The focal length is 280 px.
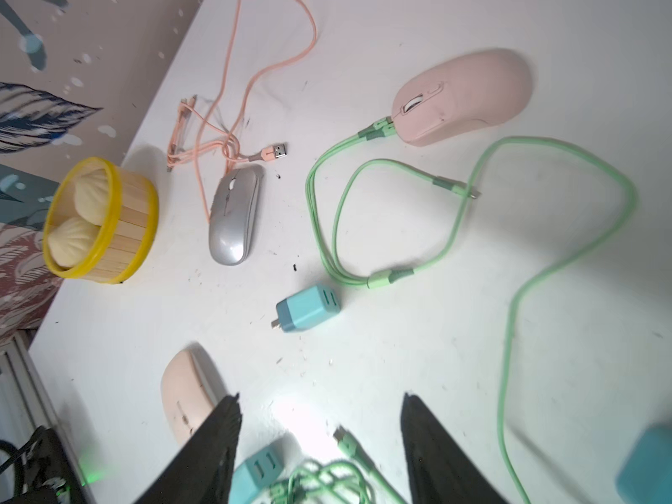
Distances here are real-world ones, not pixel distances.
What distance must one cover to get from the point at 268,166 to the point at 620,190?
12.57 inches

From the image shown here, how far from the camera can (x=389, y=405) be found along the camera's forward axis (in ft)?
0.79

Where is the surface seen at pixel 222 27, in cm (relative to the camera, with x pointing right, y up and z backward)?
(-17.8, 32.8, -42.9)

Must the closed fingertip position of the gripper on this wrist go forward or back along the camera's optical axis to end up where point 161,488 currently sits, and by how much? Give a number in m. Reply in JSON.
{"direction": "back", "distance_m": 0.037}

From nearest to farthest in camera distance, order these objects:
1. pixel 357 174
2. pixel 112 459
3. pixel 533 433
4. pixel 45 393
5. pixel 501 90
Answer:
pixel 533 433 → pixel 501 90 → pixel 357 174 → pixel 112 459 → pixel 45 393

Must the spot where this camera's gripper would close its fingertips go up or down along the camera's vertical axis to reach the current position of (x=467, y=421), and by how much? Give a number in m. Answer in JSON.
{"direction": "down", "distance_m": 0.069}

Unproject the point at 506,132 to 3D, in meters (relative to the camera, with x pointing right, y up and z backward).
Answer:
(0.144, 0.095, -0.248)

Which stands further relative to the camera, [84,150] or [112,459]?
[84,150]

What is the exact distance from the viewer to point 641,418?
0.19 meters

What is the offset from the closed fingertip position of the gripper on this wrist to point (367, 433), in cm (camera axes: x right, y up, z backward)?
(3.1, -9.4, -14.8)

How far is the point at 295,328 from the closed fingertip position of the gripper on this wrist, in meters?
0.15

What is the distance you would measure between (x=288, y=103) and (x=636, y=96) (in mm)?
316

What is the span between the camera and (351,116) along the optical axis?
0.31 m

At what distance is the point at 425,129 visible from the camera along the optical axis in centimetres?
25.1

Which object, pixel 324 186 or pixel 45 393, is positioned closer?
pixel 324 186

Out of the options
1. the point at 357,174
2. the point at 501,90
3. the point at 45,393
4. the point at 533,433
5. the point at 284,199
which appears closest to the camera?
the point at 533,433

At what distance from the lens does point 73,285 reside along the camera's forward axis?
451 millimetres

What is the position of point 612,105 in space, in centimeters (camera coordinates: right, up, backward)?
(20.8, 10.4, -22.5)

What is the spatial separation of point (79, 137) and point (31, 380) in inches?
15.23

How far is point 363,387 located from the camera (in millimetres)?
252

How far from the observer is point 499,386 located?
0.22 meters

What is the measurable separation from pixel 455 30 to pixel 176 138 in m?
0.39

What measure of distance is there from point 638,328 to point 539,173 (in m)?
0.12

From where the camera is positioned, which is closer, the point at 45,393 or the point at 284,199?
the point at 284,199

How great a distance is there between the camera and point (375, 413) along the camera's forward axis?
0.24 m

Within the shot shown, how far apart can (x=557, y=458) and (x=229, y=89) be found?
0.50 m

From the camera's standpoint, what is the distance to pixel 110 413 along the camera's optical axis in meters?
0.36
